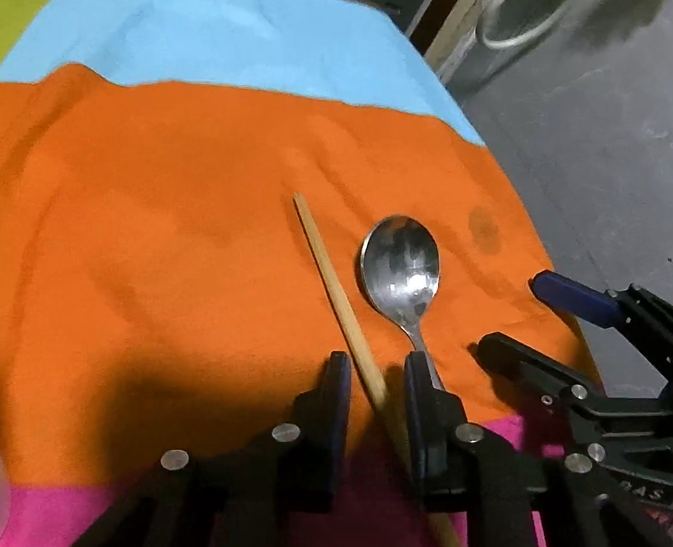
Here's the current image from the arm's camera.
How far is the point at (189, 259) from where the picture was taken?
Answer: About 13.0cm.
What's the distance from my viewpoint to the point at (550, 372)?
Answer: About 12.5cm.
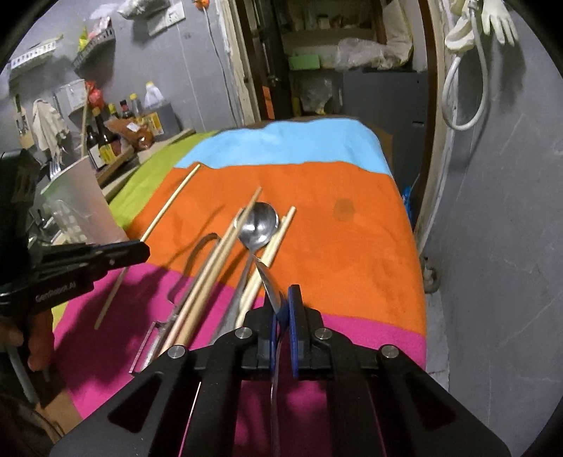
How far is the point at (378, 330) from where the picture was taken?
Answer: About 11.2cm.
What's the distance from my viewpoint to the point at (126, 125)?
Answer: About 59.2cm.
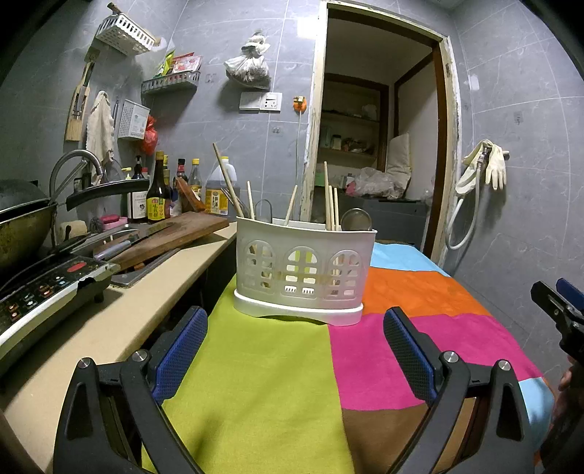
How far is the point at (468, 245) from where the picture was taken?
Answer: About 87.2cm.
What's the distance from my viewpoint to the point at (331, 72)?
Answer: About 170.8cm.
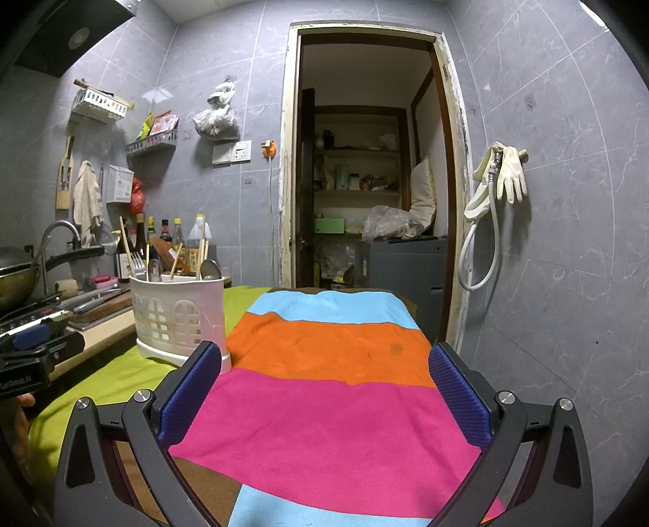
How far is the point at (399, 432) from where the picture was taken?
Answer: About 18.7cm.
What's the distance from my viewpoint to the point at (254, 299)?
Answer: About 58.8cm.
